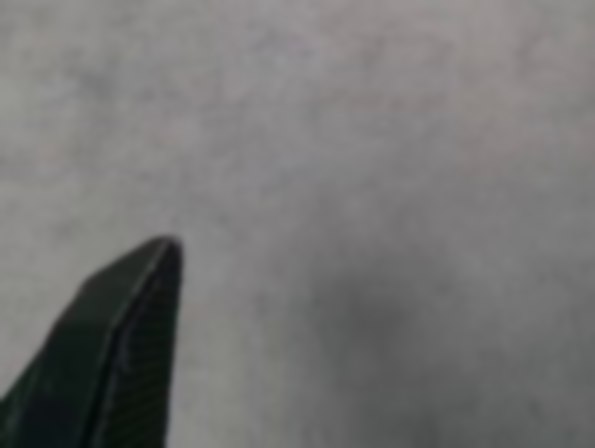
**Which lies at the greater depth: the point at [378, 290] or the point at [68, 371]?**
The point at [378, 290]

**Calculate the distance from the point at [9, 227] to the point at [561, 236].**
10.4 cm

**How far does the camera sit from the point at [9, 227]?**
16.8 cm

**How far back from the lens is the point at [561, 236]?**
15.1 cm

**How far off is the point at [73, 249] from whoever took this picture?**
16.4 cm

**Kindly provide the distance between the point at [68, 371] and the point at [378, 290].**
8.2 cm

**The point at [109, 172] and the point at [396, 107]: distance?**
5.8 cm

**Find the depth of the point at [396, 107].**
16.6 cm

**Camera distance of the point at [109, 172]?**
17.0 cm

